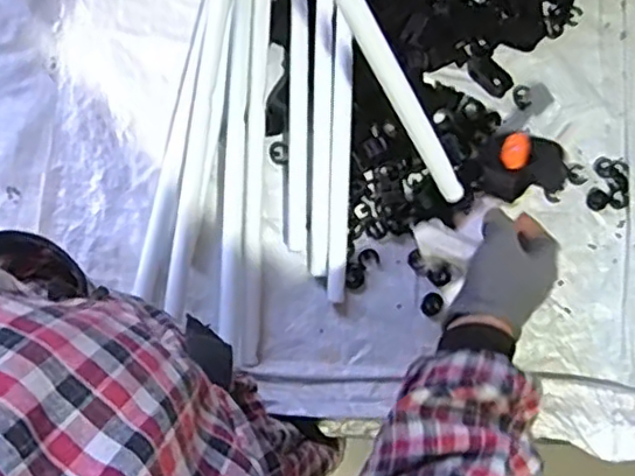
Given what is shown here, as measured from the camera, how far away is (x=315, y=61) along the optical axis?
0.645 metres

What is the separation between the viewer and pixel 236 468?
0.268 m

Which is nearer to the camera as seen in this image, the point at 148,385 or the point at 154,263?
the point at 148,385

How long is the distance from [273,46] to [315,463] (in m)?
0.376

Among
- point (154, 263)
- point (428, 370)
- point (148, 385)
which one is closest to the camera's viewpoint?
point (148, 385)

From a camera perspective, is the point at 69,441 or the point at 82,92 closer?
the point at 69,441

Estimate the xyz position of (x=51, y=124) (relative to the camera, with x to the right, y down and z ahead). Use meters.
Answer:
(-0.234, -0.100, 0.625)

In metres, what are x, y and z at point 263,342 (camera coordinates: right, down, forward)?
(-0.047, 0.090, 0.613)

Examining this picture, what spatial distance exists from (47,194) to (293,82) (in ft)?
0.785

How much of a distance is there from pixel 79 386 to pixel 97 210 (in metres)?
0.418

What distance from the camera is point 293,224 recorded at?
640mm

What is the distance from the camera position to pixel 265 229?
64.5 centimetres

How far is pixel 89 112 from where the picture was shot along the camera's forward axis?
2.073 feet

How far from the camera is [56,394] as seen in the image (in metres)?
0.215

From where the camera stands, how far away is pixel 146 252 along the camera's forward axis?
2.019 feet

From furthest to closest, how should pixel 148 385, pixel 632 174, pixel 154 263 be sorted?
1. pixel 632 174
2. pixel 154 263
3. pixel 148 385

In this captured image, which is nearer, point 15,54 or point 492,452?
point 492,452

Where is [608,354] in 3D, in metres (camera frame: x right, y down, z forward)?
(0.273, 0.109, 0.664)

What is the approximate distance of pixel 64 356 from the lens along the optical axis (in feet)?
0.753

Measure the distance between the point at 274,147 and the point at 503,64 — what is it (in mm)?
243

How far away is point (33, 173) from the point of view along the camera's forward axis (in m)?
0.617

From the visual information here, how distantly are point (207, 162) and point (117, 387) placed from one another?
423 mm

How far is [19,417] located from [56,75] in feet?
1.645
